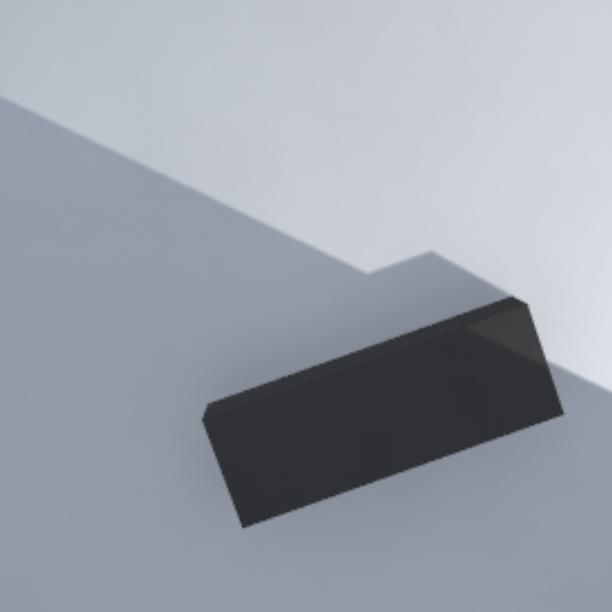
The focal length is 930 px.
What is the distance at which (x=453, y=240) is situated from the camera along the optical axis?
0.922 feet

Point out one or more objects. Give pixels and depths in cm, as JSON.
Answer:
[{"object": "block", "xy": [382, 411], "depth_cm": 26.9}]

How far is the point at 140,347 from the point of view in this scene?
28.4 centimetres

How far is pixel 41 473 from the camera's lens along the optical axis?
0.289 m

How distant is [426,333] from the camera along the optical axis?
0.898 feet

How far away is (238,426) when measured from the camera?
26.9 centimetres

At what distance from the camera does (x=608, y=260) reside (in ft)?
0.926

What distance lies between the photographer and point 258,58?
0.273 m

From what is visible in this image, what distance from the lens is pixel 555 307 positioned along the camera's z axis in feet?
0.932
